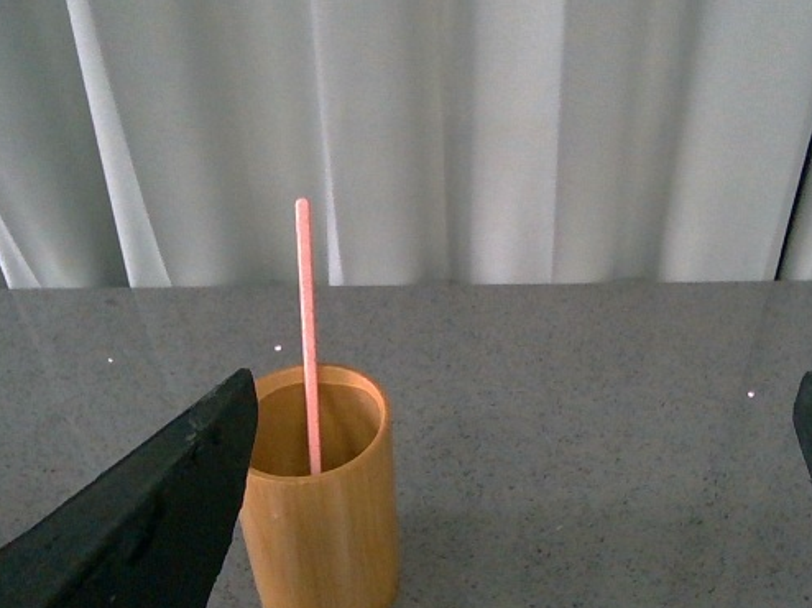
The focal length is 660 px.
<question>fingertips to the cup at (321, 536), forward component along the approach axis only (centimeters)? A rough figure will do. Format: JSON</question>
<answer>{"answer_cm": 12}</answer>
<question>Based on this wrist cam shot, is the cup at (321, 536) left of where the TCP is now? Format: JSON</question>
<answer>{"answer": true}</answer>
